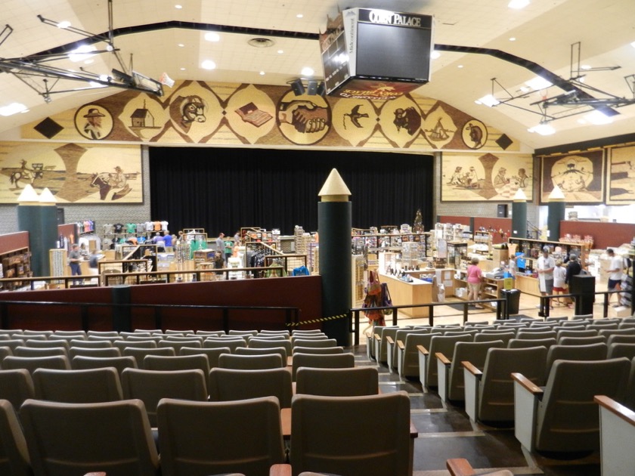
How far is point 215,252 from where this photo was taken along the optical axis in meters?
15.5

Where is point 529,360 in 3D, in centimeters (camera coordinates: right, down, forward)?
(155, 89, 337)

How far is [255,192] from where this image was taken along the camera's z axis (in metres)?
25.9

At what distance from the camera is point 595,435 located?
2.80 meters

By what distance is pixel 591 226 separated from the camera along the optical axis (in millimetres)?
16719

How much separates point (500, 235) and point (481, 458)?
16.5m

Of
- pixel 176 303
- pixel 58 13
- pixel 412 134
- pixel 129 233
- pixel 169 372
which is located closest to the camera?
pixel 169 372

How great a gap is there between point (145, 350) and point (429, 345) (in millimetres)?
2880

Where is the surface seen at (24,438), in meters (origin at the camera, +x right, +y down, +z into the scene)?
(-1.31, 0.89, 2.06)

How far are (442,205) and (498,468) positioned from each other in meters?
23.1

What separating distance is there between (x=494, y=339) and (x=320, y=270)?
3.94 metres

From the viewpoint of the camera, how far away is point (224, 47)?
53.7 ft

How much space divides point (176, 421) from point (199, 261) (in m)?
12.0

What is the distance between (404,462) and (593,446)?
1.59 metres

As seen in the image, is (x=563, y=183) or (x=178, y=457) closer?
(x=178, y=457)

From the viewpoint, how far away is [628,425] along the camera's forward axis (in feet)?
6.81

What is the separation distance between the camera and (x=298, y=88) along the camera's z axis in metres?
20.4

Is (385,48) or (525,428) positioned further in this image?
(385,48)

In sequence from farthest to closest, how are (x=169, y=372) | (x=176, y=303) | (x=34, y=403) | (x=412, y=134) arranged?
(x=412, y=134) → (x=176, y=303) → (x=169, y=372) → (x=34, y=403)

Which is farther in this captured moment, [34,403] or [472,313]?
[472,313]

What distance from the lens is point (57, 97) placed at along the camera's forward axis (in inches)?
662

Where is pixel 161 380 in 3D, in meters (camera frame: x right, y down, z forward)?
(-0.90, 0.82, 2.66)

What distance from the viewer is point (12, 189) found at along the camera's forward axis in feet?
61.0
